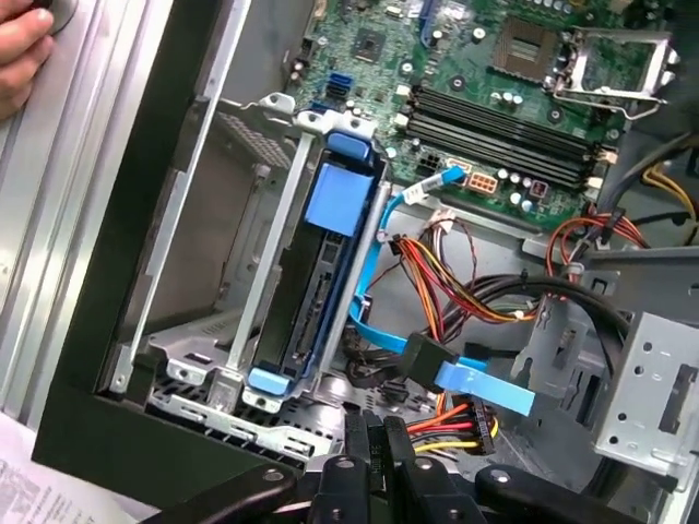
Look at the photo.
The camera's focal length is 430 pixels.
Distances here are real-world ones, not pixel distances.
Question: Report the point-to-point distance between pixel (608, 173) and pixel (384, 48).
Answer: It comes to 7.5 inches.

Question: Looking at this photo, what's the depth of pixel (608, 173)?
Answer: It's about 12.5 inches away.

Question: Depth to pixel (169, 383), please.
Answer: About 7.3 inches.

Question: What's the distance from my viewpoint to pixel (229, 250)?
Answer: Depth: 13.1 inches.

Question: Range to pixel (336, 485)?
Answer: 4.0 inches.

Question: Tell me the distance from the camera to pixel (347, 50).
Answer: Somewhere near 12.6 inches.

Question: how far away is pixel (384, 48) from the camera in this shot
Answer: 12.6 inches or so.

